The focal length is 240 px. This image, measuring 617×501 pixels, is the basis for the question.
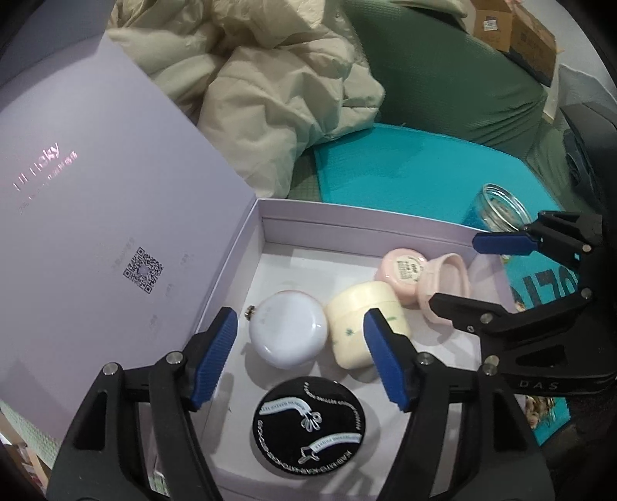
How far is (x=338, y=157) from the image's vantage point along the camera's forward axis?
1.219 feet

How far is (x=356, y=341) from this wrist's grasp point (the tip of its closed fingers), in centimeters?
4.0

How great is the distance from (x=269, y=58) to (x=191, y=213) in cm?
23.4

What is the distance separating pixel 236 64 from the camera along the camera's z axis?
210 mm

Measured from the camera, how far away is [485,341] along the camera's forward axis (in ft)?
0.296

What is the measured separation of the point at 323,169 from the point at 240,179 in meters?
0.188

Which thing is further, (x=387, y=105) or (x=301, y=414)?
(x=387, y=105)

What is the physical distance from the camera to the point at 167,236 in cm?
12.6

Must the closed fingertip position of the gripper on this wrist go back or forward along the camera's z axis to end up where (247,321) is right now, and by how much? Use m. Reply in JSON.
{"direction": "forward", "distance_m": 0.060}

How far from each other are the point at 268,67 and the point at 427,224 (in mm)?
252

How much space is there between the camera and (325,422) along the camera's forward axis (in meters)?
0.112

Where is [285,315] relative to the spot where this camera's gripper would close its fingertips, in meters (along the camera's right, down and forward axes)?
(-0.010, 0.008, 0.015)

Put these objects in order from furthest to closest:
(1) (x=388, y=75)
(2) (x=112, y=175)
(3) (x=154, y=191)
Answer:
(1) (x=388, y=75), (3) (x=154, y=191), (2) (x=112, y=175)

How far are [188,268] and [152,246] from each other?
0.091 feet

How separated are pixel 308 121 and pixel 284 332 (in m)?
0.241

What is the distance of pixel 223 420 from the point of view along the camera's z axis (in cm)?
13.6

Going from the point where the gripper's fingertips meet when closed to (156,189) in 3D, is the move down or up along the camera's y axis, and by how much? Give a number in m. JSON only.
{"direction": "up", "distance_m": 0.071}

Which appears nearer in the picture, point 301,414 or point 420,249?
point 301,414

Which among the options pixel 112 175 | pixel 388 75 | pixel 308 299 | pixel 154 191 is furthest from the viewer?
pixel 388 75

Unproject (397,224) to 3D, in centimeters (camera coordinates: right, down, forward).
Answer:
(8.3, -2.1, 19.5)

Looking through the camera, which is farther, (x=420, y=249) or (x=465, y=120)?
(x=465, y=120)

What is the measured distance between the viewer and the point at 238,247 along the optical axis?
0.178 meters

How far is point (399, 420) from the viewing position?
13.2 cm

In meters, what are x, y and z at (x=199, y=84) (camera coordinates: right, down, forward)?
(-0.116, -0.183, 0.199)

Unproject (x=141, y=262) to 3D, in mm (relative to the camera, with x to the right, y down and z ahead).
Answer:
(-89, 8, 109)

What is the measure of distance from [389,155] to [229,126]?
1.002ft

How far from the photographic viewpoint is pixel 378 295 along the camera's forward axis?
145 millimetres
